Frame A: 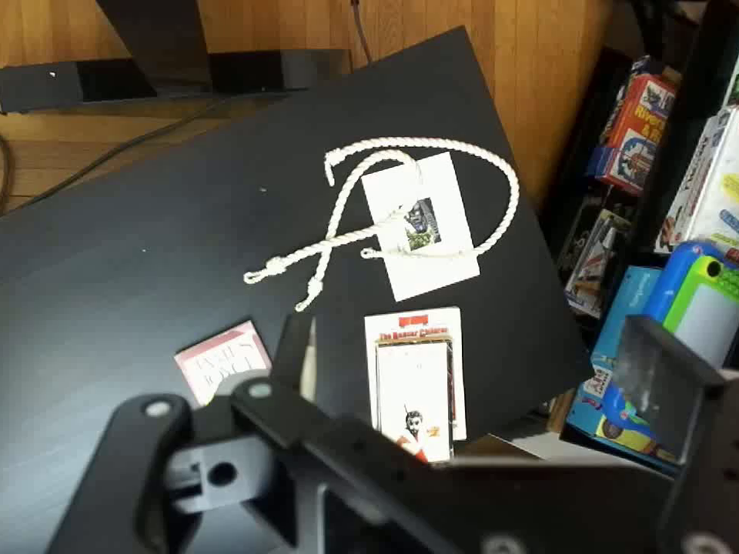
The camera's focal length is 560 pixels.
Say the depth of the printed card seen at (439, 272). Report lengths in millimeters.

approx. 798 mm

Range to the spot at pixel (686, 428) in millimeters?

approx. 130 mm

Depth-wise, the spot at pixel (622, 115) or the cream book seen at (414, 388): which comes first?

the cream book seen at (414, 388)

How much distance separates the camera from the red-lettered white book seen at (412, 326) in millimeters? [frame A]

approx. 789 mm

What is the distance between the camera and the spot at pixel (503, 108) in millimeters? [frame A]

approx. 1346 mm

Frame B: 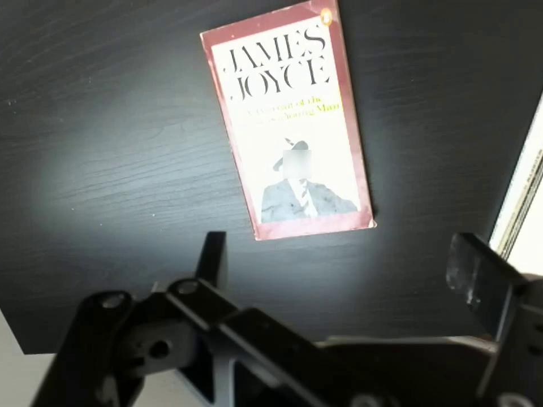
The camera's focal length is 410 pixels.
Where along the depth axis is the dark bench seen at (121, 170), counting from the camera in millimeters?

approx. 400 mm

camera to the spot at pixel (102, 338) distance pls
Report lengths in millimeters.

approx. 92 mm

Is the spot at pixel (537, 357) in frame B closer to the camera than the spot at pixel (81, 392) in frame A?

yes

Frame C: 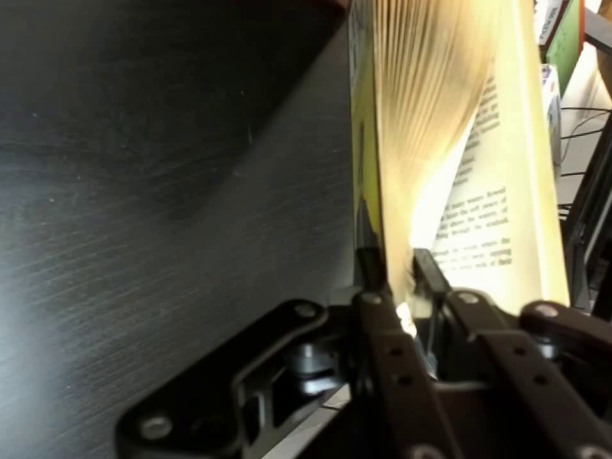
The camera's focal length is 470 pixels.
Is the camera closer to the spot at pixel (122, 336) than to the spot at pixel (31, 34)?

no

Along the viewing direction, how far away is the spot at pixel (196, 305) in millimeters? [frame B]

approx. 107 mm

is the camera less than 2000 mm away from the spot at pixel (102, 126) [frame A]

yes

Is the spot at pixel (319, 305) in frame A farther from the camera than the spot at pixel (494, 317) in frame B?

yes

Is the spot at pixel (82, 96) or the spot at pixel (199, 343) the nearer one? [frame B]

the spot at pixel (199, 343)

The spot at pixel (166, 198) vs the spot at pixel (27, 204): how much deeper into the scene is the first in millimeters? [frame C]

approx. 46 mm

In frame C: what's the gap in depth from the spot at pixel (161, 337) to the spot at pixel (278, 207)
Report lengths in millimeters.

approx. 40 mm

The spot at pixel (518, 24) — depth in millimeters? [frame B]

approx. 287 mm

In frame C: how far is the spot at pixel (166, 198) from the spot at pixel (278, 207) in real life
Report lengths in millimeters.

approx. 82 mm

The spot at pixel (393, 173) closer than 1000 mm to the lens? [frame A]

yes

